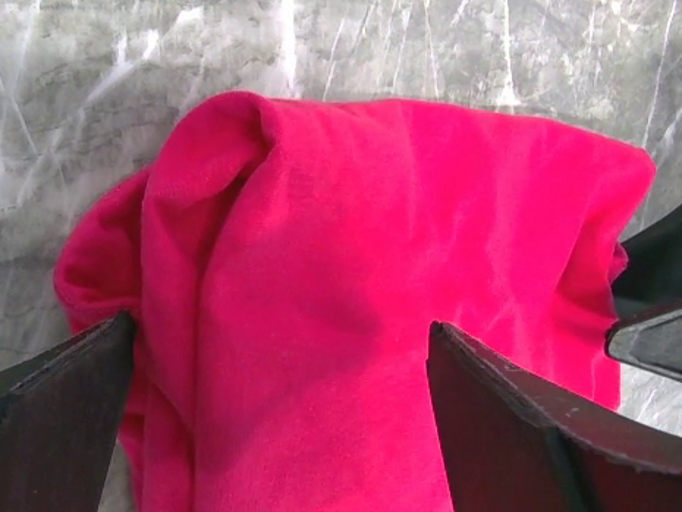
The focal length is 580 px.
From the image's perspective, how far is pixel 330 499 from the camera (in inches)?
6.94

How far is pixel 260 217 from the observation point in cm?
14.2

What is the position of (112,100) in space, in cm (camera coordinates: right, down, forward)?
(-6.1, -4.1, 14.8)

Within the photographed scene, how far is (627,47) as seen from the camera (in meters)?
0.302

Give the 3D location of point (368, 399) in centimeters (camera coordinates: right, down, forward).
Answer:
(0.8, 4.5, 17.9)

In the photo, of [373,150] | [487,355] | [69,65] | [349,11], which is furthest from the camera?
[349,11]

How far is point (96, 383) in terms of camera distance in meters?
0.119

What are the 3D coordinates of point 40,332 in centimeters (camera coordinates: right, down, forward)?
(-8.0, 2.0, 14.6)

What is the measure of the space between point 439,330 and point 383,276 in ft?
0.125

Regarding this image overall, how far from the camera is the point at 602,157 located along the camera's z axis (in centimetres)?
25.5

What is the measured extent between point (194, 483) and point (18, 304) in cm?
6.6

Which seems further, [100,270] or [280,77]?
[280,77]

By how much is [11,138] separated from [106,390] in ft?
0.217

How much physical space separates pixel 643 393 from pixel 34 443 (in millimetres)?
390

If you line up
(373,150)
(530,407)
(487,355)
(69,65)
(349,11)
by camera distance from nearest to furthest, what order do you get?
(530,407), (487,355), (69,65), (373,150), (349,11)

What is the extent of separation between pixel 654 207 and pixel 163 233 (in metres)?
0.314

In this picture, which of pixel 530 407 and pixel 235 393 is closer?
pixel 530 407

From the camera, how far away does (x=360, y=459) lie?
180 mm

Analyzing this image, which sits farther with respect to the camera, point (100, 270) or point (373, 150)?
point (373, 150)

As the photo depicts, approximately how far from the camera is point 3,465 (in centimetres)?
8.2

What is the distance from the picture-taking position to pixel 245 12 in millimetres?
168

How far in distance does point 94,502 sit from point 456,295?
0.439ft

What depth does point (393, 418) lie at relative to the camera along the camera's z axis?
0.187m
